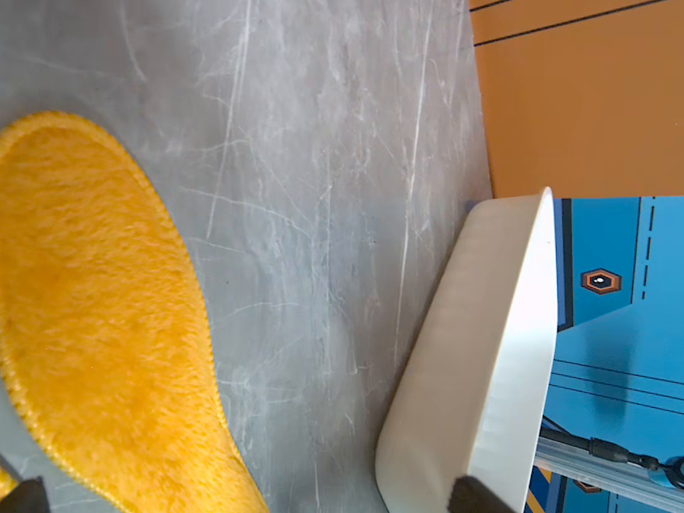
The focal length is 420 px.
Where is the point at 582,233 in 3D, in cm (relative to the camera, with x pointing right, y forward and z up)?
(30.1, 62.7, 2.8)

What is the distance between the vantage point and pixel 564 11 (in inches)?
18.66

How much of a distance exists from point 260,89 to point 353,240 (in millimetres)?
119

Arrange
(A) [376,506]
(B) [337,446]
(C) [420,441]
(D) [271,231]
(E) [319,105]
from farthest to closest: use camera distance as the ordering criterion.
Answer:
1. (A) [376,506]
2. (C) [420,441]
3. (B) [337,446]
4. (E) [319,105]
5. (D) [271,231]

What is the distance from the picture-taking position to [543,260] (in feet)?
1.80

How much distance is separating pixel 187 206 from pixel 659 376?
790 millimetres

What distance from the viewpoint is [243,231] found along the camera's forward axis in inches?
7.86

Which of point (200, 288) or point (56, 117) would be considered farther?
point (200, 288)

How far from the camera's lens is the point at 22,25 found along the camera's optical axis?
0.365 feet

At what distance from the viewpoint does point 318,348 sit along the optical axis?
0.26 meters

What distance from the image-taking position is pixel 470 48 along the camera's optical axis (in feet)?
1.59

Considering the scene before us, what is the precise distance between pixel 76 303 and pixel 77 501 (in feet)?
0.23

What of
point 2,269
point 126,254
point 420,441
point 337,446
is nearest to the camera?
point 2,269

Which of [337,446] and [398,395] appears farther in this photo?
[398,395]

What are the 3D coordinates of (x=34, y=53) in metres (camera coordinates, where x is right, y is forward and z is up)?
(-0.096, 0.115, 0.060)

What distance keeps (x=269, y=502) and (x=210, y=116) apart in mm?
196

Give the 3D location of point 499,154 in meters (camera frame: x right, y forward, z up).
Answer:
(0.189, 0.587, 0.120)

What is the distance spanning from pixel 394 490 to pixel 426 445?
0.139ft

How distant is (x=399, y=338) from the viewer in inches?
14.51

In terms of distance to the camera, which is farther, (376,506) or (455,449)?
(376,506)

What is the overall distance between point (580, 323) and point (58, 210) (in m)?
0.76

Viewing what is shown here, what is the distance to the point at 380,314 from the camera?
33.7cm

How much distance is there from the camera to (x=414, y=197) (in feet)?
1.24
